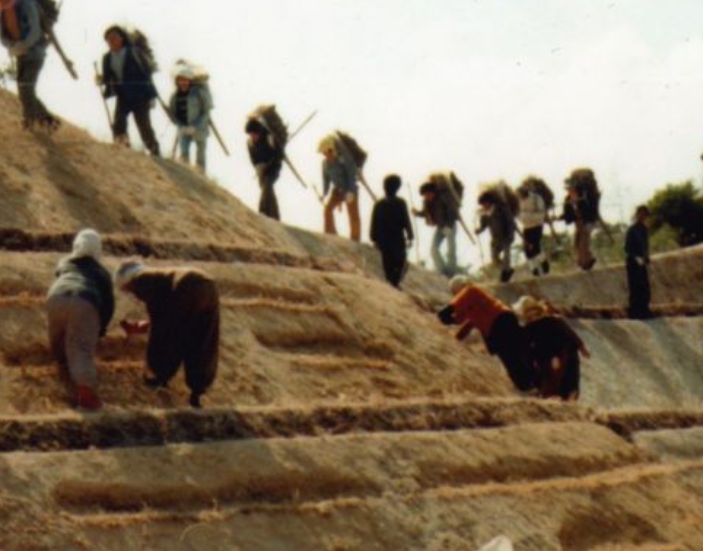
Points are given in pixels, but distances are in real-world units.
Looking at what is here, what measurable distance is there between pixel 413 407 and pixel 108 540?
5854mm

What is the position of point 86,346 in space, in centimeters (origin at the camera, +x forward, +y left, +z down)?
(1810, 231, 62)

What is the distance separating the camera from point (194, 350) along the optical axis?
18774mm

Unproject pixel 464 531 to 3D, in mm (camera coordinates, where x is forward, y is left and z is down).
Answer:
(19065, -1038, 2350)

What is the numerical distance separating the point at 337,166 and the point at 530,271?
5.29 metres

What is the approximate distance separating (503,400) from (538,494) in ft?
7.86

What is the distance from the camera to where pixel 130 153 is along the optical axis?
26726 mm

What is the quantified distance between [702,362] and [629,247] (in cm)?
211

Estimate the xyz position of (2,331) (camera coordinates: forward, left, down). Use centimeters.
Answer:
(1923, 325, 52)

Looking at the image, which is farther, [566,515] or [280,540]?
[566,515]

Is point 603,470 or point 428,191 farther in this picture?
point 428,191

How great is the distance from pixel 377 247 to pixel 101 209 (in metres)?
5.69

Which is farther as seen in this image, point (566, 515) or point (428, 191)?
point (428, 191)

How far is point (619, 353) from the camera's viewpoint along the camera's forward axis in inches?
1225

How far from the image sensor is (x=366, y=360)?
22715 mm

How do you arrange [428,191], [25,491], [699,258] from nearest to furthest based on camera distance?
[25,491] → [428,191] → [699,258]

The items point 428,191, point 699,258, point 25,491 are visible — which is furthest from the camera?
point 699,258

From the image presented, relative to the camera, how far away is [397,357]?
2326cm

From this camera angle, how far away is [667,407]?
2980 centimetres

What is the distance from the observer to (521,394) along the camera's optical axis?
2447 centimetres

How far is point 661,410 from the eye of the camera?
2925 cm

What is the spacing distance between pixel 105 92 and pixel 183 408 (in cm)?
923

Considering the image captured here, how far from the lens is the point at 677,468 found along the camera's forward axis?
85.1ft
